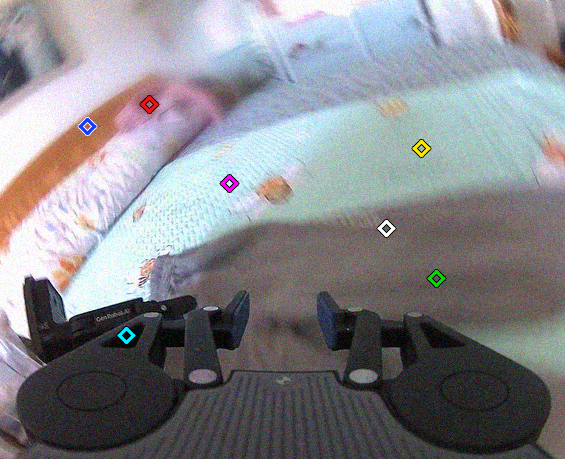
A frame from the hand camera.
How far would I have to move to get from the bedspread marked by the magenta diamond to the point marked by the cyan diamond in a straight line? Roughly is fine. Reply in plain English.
Estimated: 626 mm.

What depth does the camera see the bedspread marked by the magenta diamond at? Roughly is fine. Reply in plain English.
672 mm.

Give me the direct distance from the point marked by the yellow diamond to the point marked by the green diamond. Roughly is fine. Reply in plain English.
My estimate is 277 mm.

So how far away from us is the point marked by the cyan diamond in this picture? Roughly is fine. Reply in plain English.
The depth is 70 mm.

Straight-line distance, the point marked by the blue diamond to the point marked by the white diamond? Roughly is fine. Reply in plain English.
My estimate is 1686 mm.

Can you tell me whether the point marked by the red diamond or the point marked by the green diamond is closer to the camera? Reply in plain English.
It's the point marked by the green diamond.

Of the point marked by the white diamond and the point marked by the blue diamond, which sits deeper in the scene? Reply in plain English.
It would be the point marked by the blue diamond.

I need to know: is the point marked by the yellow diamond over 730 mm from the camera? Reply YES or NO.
NO

